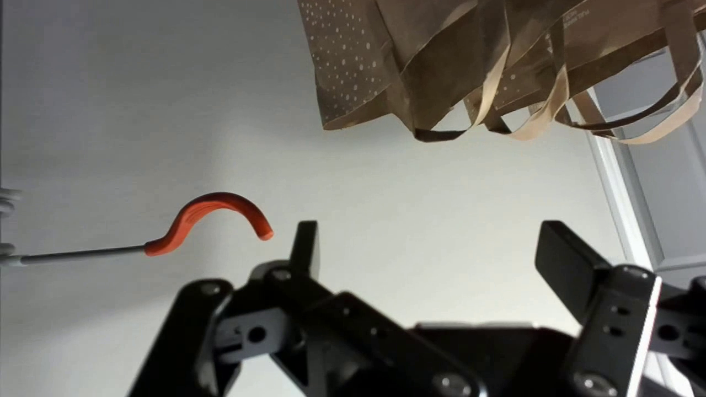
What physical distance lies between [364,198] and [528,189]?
1.249 ft

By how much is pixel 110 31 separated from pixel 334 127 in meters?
0.506

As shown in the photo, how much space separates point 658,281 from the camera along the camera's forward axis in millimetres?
114

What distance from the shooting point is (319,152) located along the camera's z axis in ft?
2.431

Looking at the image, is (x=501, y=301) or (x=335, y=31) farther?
(x=501, y=301)

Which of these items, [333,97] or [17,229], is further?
[17,229]

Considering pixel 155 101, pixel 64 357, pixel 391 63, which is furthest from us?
pixel 155 101

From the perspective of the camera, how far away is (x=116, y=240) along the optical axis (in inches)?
23.63

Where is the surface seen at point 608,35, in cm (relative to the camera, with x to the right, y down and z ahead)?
(22.3, -14.5, 35.7)

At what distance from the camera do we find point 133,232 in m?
0.609

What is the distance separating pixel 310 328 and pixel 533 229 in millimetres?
851

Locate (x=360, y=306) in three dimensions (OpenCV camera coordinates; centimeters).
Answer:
(0.1, 2.5, 9.5)

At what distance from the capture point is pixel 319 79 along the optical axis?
416 millimetres

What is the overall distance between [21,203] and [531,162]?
3.036 ft

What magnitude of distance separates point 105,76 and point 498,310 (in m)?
0.802

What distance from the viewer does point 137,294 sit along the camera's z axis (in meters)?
0.592

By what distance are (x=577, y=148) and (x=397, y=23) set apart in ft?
2.564

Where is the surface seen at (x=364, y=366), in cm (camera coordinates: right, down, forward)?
(0.2, 3.3, 8.0)

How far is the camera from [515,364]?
0.085 meters

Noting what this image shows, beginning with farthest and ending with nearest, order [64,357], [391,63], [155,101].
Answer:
[155,101] > [64,357] > [391,63]

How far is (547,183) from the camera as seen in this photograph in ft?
2.942

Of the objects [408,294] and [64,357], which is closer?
[64,357]

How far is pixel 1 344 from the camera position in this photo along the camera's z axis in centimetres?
53.1
